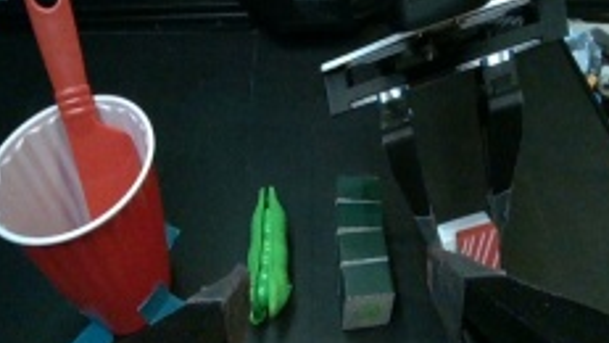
**To increase the gap between the bright green pod and the dark green segmented block at (362, 259) by moving only the bright green pod, do I sweep it right or left in the image?**
left

**If the dark green segmented block at (362, 259) is struck on the side facing toward the bright green pod, which way does it get knocked from the camera's view, right or left?**
right

